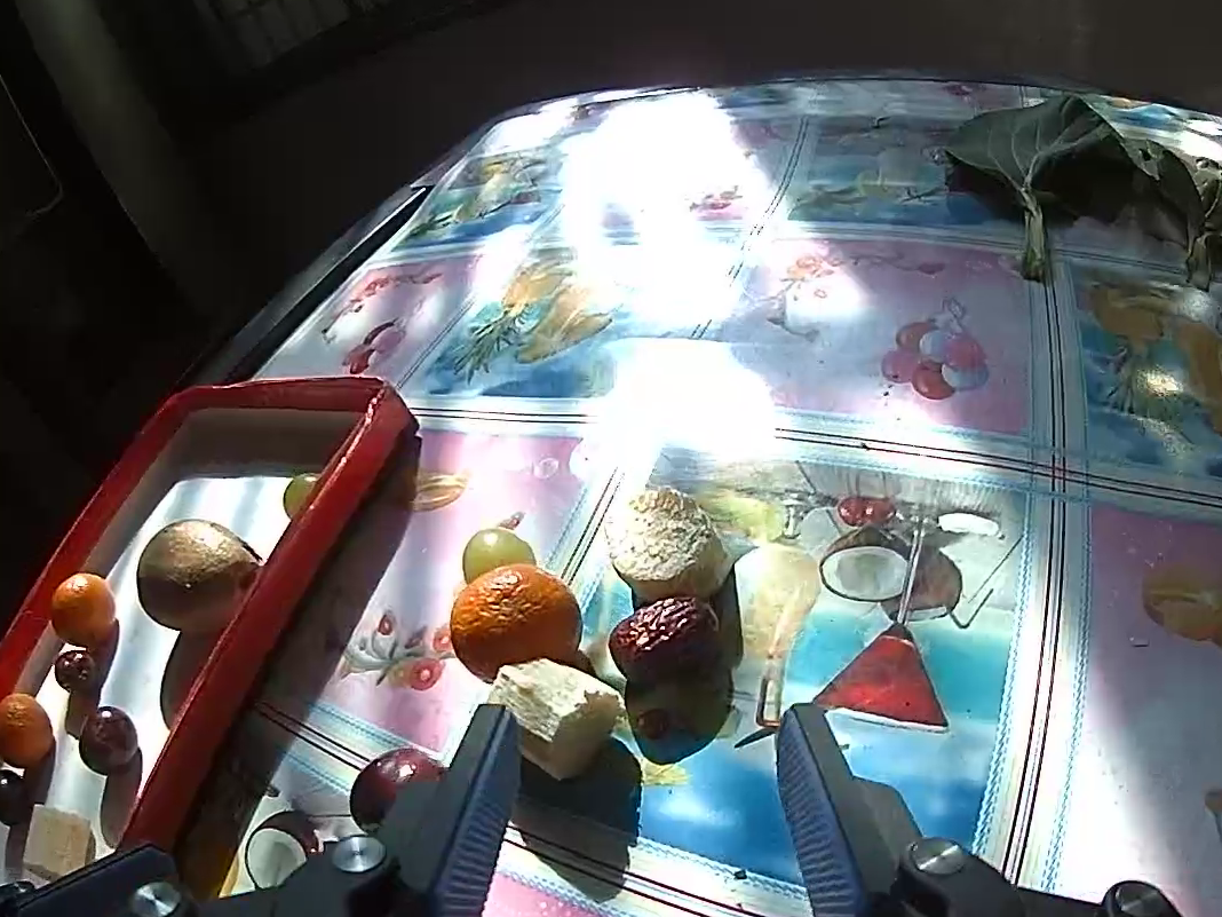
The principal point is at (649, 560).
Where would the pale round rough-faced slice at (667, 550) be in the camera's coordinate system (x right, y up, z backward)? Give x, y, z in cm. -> (0.7, -0.1, -19.4)
